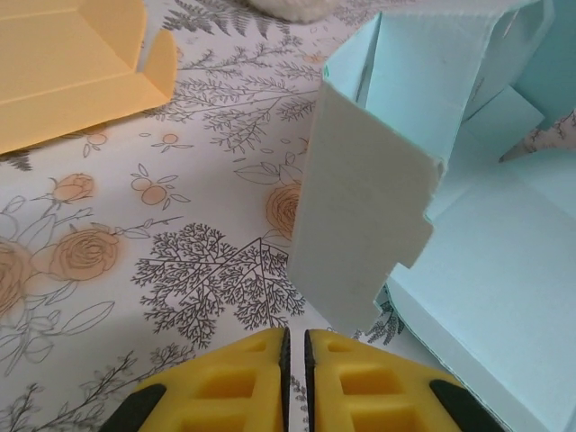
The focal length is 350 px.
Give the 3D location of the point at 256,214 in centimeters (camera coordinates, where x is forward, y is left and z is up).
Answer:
(18.6, 1.9, 0.1)

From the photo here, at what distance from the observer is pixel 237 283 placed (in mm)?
162

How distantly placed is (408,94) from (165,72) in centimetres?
15.3

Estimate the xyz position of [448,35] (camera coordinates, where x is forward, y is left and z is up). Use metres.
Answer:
(0.096, -0.044, 0.050)

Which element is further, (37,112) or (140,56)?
(140,56)

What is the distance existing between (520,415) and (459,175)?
142 millimetres

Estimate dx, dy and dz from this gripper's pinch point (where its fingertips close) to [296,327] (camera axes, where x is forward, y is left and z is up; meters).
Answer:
(0.061, -0.001, -0.015)

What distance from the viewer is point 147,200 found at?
179 mm

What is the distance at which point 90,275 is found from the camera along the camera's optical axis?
15.2cm

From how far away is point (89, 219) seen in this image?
0.167m

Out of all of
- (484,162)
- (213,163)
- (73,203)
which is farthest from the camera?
(484,162)

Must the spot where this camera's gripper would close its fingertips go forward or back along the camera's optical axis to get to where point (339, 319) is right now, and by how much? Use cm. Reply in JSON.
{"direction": "forward", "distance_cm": 5.5}

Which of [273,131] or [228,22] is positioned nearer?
[273,131]

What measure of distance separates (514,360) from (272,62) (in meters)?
0.247

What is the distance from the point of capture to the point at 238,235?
177mm

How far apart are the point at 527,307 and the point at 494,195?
7.7cm

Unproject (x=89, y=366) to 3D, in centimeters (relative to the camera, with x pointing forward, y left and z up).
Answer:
(13.2, 7.6, -5.7)

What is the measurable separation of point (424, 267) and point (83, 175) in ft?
0.606

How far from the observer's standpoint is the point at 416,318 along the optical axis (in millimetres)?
168

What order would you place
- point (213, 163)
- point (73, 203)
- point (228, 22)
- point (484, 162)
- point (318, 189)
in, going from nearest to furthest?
point (318, 189), point (73, 203), point (213, 163), point (484, 162), point (228, 22)

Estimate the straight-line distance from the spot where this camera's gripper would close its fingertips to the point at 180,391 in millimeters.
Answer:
39

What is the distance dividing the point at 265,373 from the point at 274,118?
19.2 centimetres

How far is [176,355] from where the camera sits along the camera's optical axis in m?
0.139

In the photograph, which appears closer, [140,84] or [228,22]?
[140,84]

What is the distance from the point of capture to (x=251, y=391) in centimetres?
6.3

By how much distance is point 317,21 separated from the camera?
0.324 m

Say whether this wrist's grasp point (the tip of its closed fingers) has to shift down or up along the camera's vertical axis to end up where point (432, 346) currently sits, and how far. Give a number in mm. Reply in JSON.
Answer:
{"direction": "down", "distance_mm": 25}
